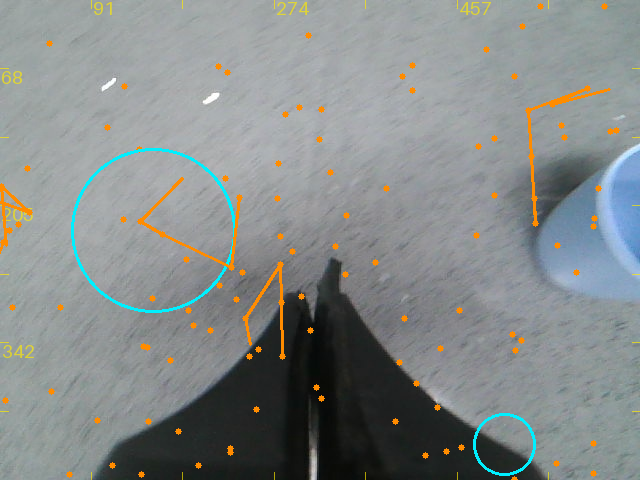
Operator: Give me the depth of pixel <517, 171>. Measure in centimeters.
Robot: 34.4 centimetres
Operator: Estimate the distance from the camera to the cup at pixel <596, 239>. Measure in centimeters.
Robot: 22.9 centimetres
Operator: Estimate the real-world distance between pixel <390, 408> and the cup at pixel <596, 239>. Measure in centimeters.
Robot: 19.7 centimetres
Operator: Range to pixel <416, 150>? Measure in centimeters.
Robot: 34.9 centimetres
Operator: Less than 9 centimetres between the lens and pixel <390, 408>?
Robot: Yep
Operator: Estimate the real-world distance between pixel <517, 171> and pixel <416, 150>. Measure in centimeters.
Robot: 7.1 centimetres
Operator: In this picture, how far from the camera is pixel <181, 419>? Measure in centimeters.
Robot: 6.6 centimetres
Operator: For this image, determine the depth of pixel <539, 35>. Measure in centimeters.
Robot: 37.0 centimetres
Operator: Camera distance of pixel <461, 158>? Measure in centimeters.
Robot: 34.7 centimetres
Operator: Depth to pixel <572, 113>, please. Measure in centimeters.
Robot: 35.4 centimetres
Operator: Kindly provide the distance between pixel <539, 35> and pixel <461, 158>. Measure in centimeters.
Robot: 11.7 centimetres
